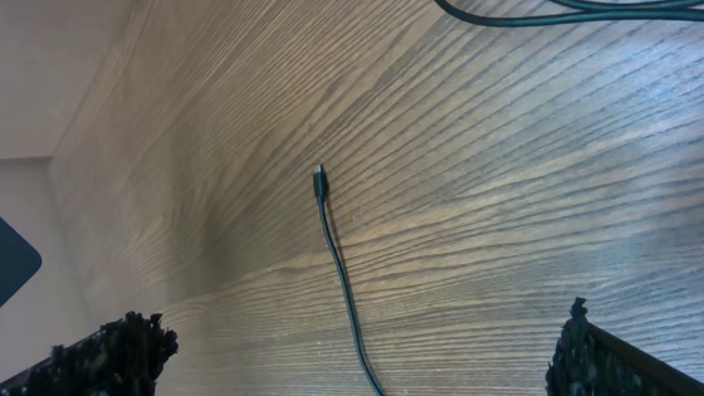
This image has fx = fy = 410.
[request] Camera distance of the spot at [54, 42]?
A. 548 mm
B. 269 mm
[reply] A
[request] Please tell me whether the spot at [597, 52] or the spot at [199, 94] is farther from the camera.
A. the spot at [199, 94]
B. the spot at [597, 52]
[reply] A
[request] camera to the spot at [595, 392] distance pls
A. 172 mm
B. 81 mm
[reply] B
[request] Is the spot at [67, 18] or the spot at [138, 258] the nearer one?
A. the spot at [138, 258]
B. the spot at [67, 18]
[reply] B
[request] What is the distance between the camera and the spot at [664, 255]?
A. 203 mm
B. 62 mm
C. 112 mm
[reply] A
